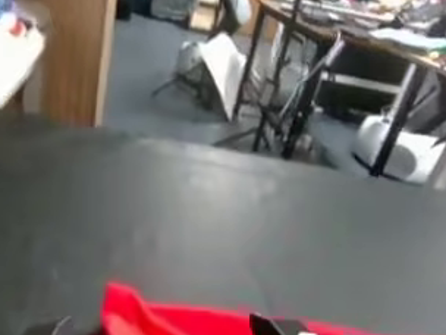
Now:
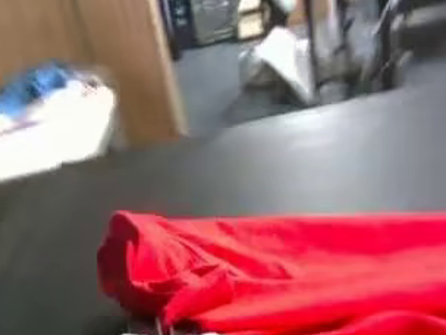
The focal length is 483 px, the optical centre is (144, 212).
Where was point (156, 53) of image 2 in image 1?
[101, 22]
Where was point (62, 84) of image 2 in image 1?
out of view
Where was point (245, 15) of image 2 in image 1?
[202, 6]
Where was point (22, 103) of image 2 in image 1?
out of view
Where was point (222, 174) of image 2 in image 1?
[117, 186]
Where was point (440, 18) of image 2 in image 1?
[358, 88]
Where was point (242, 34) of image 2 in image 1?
[193, 23]
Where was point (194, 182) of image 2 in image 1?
[88, 185]
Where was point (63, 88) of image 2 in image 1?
out of view
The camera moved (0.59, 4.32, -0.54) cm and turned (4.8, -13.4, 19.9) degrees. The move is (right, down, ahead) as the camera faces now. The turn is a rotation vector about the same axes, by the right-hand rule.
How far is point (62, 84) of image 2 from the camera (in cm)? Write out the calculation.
In image 1: out of view, so can't triangulate
Depth by eye ≈ 91.4 cm
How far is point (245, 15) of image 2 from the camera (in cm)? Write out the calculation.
In image 1: (202, 6)
Lens distortion: small
Without the rotation = (202, 6) rotated by (-4.8, 13.4, -19.9) degrees = (246, 18)
Disparity in y = 18 − 15 = 3 px, too small to triangulate
Depth by eye ≈ 557.5 cm
